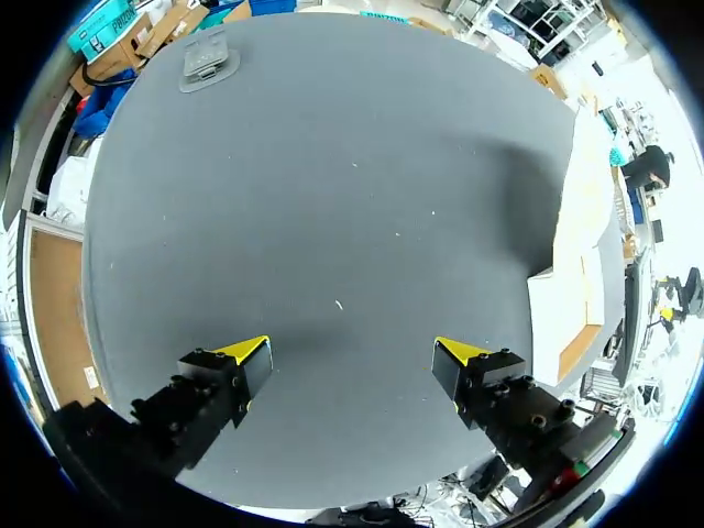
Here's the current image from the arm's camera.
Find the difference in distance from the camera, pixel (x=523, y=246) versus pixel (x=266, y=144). 0.040 meters
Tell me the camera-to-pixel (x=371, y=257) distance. 0.181 meters
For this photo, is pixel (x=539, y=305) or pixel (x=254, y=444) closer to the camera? pixel (x=254, y=444)
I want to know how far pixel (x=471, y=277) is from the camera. 0.197 meters
